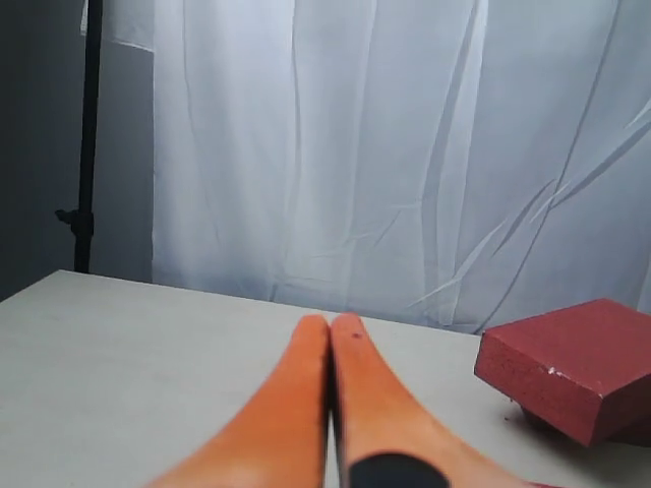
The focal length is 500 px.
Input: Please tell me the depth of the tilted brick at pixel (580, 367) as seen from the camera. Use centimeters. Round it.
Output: It's about 46cm away.
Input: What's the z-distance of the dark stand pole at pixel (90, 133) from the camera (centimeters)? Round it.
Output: It's about 75cm away.
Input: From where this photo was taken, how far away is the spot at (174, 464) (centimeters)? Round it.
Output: 40cm or so.
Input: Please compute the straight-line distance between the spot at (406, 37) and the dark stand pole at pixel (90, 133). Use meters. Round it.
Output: approx 0.48m
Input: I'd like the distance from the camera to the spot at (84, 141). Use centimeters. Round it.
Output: Close to 75cm.
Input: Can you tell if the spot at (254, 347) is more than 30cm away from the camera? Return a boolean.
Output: true
